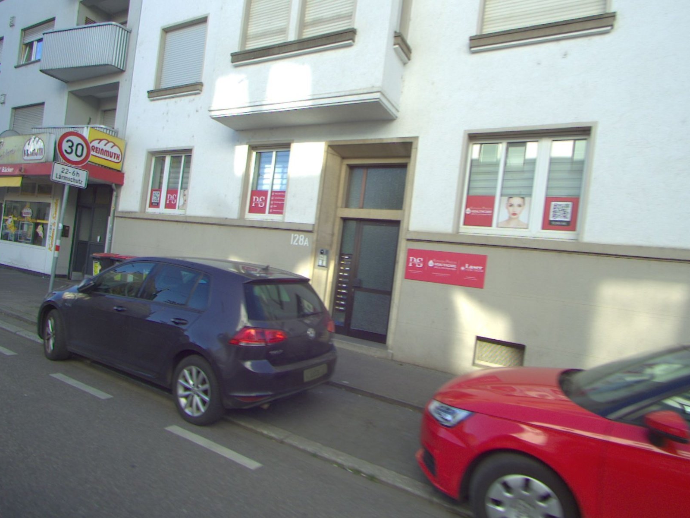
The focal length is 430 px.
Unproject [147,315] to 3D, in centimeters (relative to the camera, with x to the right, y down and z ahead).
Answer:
(-199, 54, 417)

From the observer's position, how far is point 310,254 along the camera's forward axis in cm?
830

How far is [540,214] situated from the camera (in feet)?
21.9

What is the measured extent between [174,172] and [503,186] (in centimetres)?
840

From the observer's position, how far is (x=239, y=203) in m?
9.30

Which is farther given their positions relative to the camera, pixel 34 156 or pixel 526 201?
pixel 34 156

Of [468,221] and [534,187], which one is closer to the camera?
[534,187]

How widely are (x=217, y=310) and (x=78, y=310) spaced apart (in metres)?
2.04

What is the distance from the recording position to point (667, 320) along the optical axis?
5676 millimetres

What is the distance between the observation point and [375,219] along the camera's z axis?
8132 millimetres

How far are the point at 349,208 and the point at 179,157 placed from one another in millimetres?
4958

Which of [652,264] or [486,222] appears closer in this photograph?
[652,264]

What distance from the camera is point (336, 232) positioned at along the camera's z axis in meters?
8.53

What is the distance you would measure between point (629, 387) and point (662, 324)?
12.1 ft

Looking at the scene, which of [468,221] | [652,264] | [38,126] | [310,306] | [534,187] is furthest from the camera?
[38,126]

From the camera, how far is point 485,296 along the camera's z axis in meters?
6.71

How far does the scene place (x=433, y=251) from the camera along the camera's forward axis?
7.16m

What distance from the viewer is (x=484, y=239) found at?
6735mm

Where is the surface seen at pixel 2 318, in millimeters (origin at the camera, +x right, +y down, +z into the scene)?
(-5921, 991, 7027)

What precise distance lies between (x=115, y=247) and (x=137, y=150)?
102 inches

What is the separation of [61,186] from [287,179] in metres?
4.10

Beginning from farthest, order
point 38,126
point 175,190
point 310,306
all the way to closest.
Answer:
1. point 38,126
2. point 175,190
3. point 310,306

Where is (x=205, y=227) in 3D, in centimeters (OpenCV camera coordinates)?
(-322, -70, 968)
